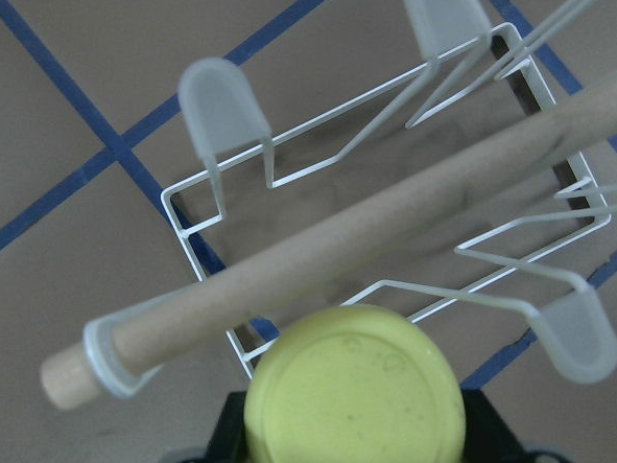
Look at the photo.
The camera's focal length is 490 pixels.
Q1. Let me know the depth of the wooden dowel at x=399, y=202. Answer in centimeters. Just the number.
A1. 11.1

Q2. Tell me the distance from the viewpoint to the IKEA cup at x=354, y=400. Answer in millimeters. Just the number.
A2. 130

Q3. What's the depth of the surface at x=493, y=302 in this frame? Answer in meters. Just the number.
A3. 0.285

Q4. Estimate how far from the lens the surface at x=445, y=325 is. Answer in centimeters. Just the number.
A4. 28.3

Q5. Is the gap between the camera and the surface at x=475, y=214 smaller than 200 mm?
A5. no

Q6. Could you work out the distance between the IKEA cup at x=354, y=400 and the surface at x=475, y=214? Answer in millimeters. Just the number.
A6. 186

